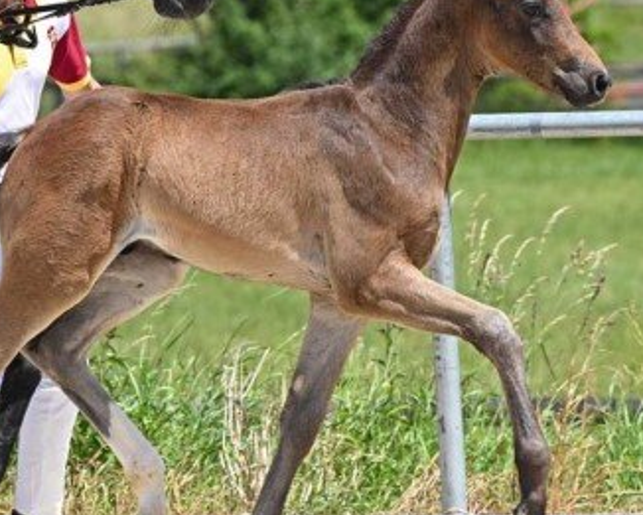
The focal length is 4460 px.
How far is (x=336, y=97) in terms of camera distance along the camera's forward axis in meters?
12.8

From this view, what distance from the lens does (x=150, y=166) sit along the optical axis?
40.4ft

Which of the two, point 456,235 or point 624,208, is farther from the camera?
point 624,208

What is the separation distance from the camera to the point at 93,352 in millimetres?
15934

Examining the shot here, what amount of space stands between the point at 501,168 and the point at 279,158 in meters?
33.7

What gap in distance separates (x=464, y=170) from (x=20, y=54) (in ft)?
104

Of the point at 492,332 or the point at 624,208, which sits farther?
the point at 624,208

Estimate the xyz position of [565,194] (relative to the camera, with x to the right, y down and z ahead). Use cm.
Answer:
(228, -59, 4175)

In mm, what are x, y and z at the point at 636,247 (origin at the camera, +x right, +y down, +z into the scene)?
(2383, -75, 33805)

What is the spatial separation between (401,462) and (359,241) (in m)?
3.13

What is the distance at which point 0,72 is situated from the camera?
45.5 ft

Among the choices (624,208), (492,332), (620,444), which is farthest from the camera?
(624,208)

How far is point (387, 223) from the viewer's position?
12.3 m

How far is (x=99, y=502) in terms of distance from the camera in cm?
1504

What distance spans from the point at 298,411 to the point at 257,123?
88 centimetres

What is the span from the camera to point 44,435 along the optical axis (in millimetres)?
13546

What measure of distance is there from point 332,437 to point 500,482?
70 centimetres

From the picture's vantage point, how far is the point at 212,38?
53.1 m

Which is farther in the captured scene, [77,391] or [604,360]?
[604,360]

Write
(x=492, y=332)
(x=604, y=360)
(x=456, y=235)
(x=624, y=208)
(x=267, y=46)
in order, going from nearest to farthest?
(x=492, y=332) → (x=604, y=360) → (x=456, y=235) → (x=624, y=208) → (x=267, y=46)

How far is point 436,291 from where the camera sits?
12.1 metres

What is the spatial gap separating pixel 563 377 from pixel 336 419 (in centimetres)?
81

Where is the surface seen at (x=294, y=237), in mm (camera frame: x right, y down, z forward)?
(-74, -55, 12374)
